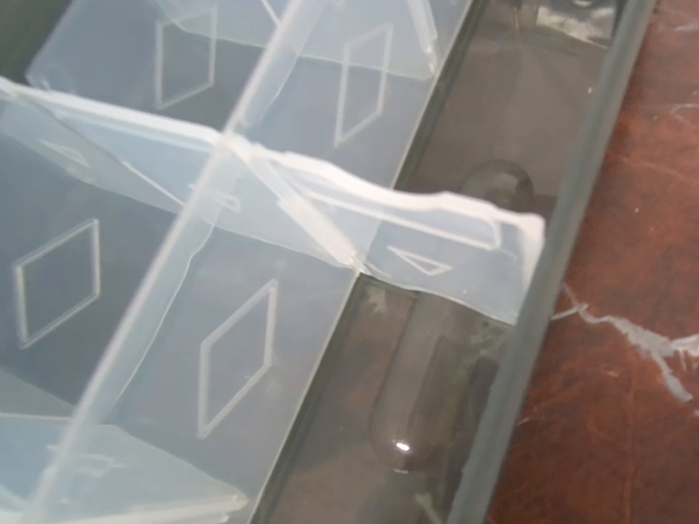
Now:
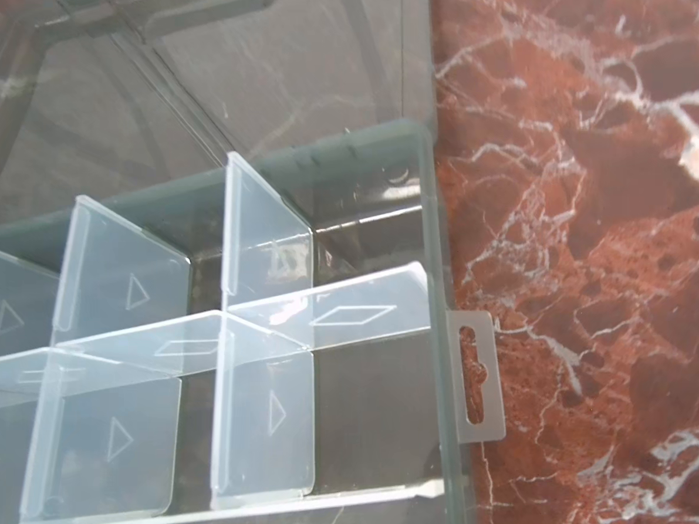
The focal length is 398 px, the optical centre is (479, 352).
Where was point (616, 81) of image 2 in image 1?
out of view
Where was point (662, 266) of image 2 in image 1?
out of view
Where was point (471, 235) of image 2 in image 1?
out of view
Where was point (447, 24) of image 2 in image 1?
out of view
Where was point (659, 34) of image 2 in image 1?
out of view
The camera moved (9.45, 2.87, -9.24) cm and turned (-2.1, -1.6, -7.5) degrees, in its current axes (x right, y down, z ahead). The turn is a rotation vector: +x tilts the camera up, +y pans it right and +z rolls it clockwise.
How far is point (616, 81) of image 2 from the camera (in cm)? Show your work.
Same point in image 1: out of view, so can't triangulate
Estimated depth ≈ 21.6 cm
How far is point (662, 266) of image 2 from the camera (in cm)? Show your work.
Same point in image 1: out of view, so can't triangulate
Estimated depth ≈ 19.1 cm
